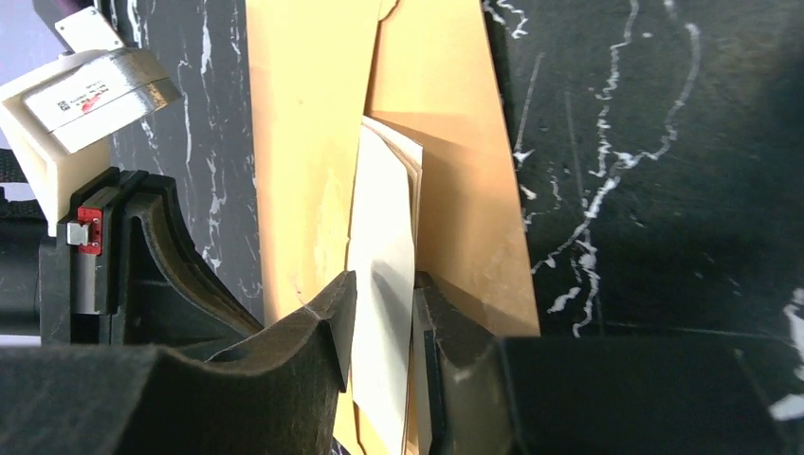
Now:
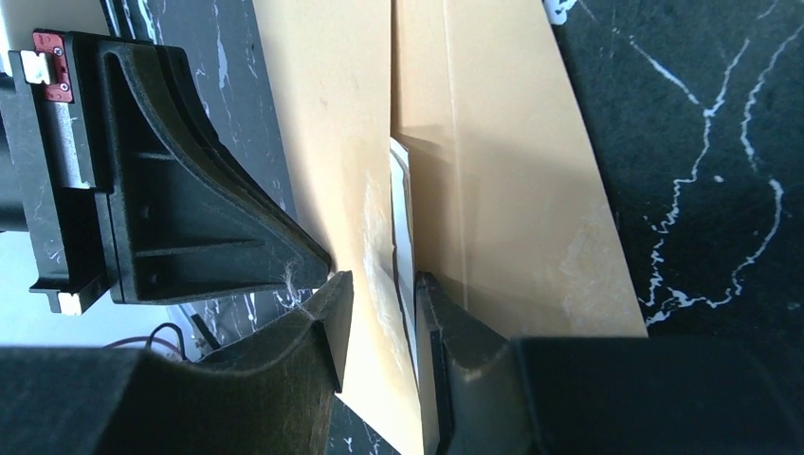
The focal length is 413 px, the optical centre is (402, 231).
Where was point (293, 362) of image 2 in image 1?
on the gripper
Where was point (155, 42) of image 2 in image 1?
[140, 44]
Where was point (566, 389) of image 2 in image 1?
on the gripper
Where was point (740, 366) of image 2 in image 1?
on the gripper
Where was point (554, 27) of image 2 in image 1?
out of view
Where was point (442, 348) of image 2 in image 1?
on the gripper
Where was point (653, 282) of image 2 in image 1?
[601, 149]
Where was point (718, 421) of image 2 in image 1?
on the gripper
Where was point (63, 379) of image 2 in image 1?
on the gripper
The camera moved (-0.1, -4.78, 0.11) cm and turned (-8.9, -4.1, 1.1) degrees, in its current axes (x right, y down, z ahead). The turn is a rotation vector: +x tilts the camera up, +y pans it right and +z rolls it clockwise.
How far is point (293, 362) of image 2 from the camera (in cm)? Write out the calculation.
Same point in image 1: it moves with the camera, so can't triangulate
Depth by eye ≈ 7.0 cm
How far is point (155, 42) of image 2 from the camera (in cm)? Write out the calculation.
Same point in image 1: (140, 44)
Lens distortion: small
With the camera's turn undone = (140, 44) rotated by (8.9, 4.1, -1.1) degrees = (155, -24)
Shift in y = -24 - 42 = -66 px
Pixels from centre = -24 - 231 = -255 px
Depth = (focal length × move down - pixels from centre × move ahead) / shift = (413 × (-4.78) - (-255) × 0.11) / (-66) = (-1974.14 - (-28.05)) / (-66) = -1946.09 / (-66) = 29.5 cm
